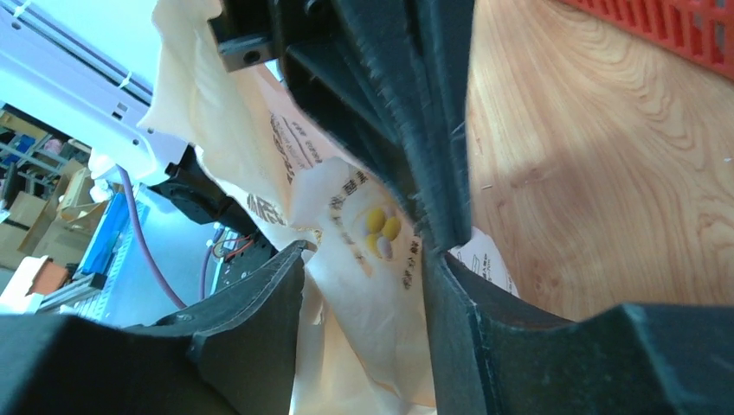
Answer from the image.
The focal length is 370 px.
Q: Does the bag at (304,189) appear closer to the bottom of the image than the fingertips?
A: no
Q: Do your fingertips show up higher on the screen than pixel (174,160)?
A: no
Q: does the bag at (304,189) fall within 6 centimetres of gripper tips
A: yes
